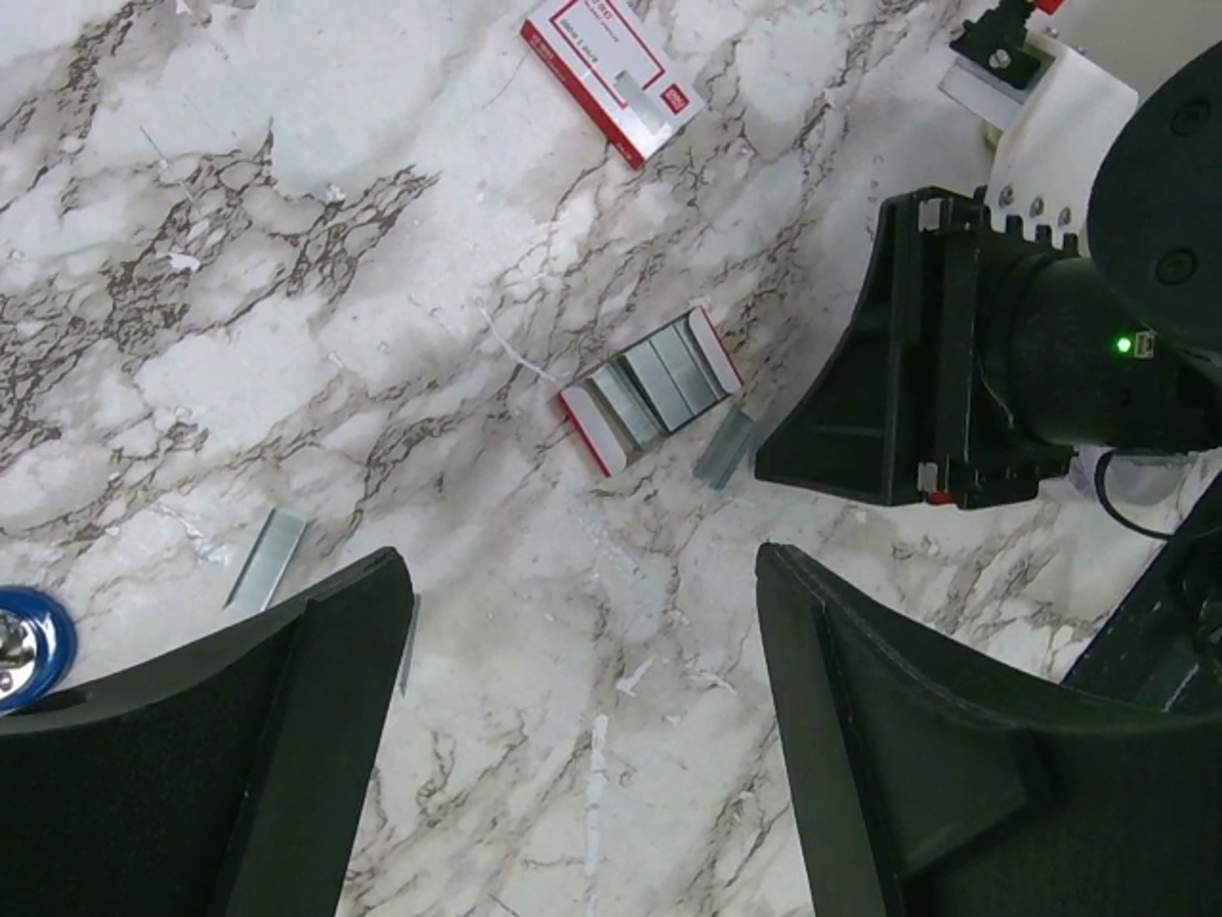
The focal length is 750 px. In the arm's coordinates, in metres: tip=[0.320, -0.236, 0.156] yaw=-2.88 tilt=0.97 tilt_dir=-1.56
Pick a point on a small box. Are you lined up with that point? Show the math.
Small box: at (596, 46)
Where the gripper would land if lowered straight down: (466, 538)
Offset right in the picture ≈ 0.045 m
Offset up in the picture ≈ 0.190 m
Picture right, in the arm's axes = (cos(yaw), sin(yaw)) = (cos(-2.88), sin(-2.88)) = (-0.966, -0.259)
Picture up, in the arm's axes = (-sin(yaw), cos(yaw)) = (0.259, -0.966)
Move = offset right × picture right + offset up × picture up = 0.045 × (-0.966, -0.259) + 0.190 × (0.259, -0.966) = (0.006, -0.195) m
Target = tip + move = (0.320, -0.236) + (0.006, -0.195) = (0.326, -0.431) m
Length of the move = √(0.006² + (-0.195)²) = 0.195 m
Lined up (within 0.02 m)? 0.195 ≥ 0.02, so no
